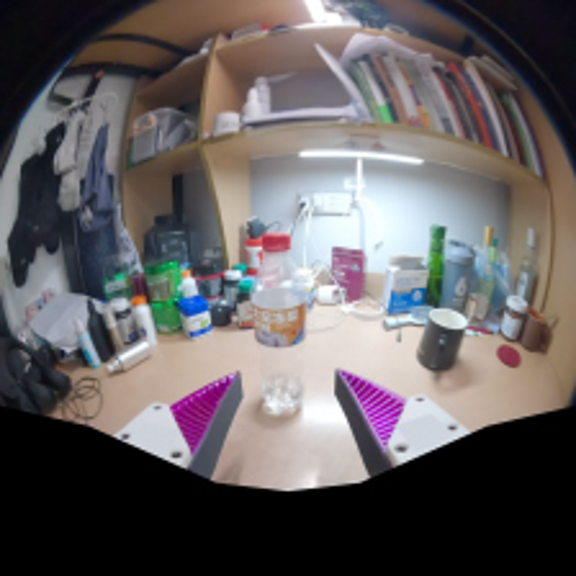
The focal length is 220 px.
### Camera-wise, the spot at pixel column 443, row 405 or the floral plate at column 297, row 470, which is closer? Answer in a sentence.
This image doesn't seem to have a floral plate in it.

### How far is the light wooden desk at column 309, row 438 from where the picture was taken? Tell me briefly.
0.252 metres from the camera.

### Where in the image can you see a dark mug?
column 443, row 338

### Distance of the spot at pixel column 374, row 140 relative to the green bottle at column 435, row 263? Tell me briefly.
Approximately 0.386 metres.

